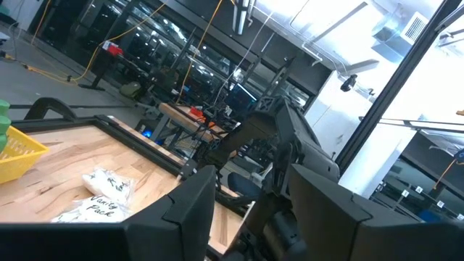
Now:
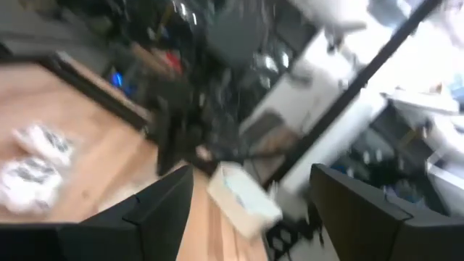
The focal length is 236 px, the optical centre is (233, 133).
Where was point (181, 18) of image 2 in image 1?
[200, 75]
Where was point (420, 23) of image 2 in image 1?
[422, 53]
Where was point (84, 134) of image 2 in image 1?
[132, 179]
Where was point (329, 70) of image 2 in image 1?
[347, 106]
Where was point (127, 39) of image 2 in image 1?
[153, 99]
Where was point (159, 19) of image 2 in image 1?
[181, 80]
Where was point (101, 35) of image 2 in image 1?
[131, 98]
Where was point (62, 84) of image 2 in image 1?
[111, 139]
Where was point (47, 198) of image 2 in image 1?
hidden
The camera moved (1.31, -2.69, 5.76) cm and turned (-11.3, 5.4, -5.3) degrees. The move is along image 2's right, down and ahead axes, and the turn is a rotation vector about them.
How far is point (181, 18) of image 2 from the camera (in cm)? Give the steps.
Same point in image 1: (200, 75)
Lens distortion: small
Corrected for the turn = (200, 75) rotated by (11.3, -5.4, 5.3) degrees = (182, 17)
Parallax in x = 182 − 181 = 1 px, too small to triangulate
Depth ≈ 382.4 cm
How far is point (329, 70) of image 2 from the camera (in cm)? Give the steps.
Same point in image 1: (347, 106)
Lens distortion: small
Corrected for the turn = (347, 106) rotated by (11.3, -5.4, 5.3) degrees = (328, 69)
Parallax in x = 328 − 329 = -1 px, too small to triangulate
Depth ≈ 442.8 cm
